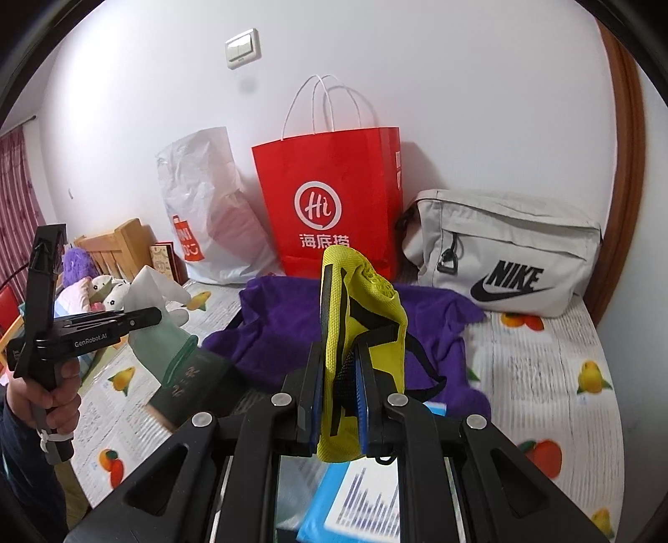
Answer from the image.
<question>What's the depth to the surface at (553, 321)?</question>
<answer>13.0 in</answer>
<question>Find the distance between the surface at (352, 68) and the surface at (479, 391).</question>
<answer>21.7 in</answer>
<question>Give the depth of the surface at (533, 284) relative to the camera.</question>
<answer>12.3 in</answer>
